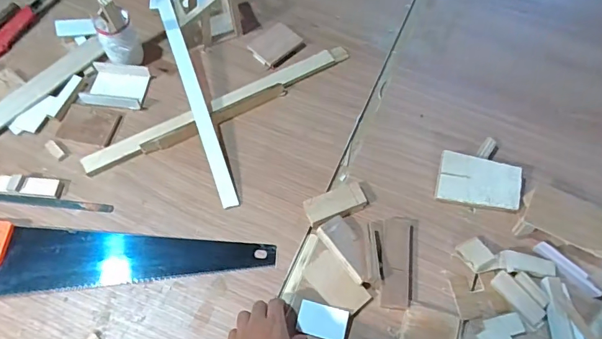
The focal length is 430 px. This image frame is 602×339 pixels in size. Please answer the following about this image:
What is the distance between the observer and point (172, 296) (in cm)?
62.3

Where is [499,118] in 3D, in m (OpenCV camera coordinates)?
(0.370, -0.094, 0.800)

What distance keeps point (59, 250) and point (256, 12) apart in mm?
573

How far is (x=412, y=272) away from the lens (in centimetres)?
64.7

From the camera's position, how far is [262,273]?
642 millimetres

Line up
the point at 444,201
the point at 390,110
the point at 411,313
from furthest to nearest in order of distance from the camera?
the point at 390,110
the point at 444,201
the point at 411,313

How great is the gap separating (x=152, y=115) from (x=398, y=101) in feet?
1.467

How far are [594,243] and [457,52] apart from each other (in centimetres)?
43.1

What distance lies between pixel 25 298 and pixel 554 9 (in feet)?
3.861

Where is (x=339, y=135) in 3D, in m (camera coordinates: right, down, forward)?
(0.069, -0.060, 0.764)

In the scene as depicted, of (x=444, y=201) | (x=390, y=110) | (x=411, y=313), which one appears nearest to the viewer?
(x=411, y=313)

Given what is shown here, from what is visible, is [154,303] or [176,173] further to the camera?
[176,173]

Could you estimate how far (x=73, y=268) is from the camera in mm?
633

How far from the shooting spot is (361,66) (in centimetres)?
82.7

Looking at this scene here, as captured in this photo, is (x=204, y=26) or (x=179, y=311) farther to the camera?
(x=204, y=26)

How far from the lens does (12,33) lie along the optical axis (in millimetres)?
819

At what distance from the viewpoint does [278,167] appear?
73.1 centimetres

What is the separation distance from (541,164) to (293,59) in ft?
1.595

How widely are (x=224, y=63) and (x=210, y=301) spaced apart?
17.61 inches

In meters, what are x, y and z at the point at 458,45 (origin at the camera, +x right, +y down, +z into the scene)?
(0.320, -0.252, 0.872)

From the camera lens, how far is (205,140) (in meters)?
0.715

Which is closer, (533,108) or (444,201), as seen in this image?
(444,201)

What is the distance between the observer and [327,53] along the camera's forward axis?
0.827 metres
